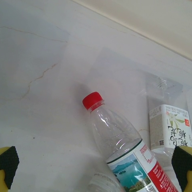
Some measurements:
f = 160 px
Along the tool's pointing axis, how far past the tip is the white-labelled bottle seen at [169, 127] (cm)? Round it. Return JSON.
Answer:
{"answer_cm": 15}
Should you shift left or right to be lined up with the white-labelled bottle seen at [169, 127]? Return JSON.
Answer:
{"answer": "right"}
